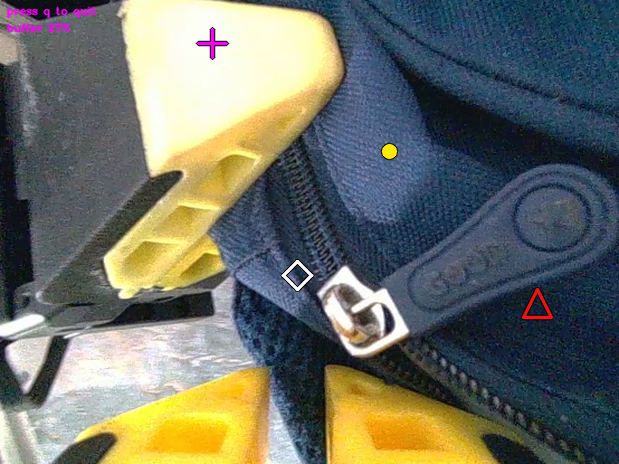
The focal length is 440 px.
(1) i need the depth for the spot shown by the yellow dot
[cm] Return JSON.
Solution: {"value_cm": 7.6}
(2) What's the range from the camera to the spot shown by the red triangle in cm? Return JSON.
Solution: {"value_cm": 6.8}
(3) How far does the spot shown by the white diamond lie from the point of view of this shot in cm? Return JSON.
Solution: {"value_cm": 8.3}
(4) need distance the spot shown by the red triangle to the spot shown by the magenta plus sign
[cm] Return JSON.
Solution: {"value_cm": 6.9}
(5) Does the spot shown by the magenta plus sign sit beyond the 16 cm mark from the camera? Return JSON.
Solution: {"value": false}
